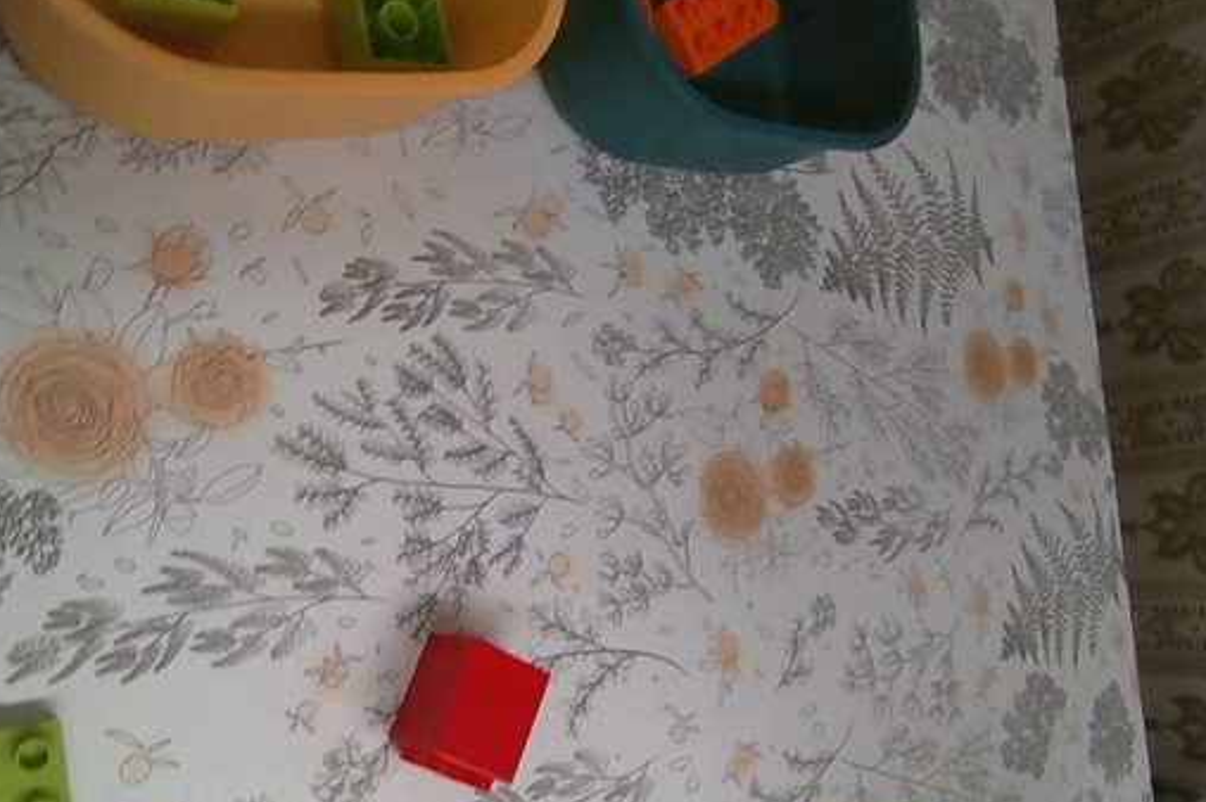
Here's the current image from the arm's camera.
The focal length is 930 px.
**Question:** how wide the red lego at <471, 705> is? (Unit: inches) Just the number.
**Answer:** 1.7

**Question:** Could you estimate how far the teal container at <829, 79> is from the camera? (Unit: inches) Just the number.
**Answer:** 16.0

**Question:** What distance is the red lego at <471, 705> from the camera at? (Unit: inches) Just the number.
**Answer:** 11.3

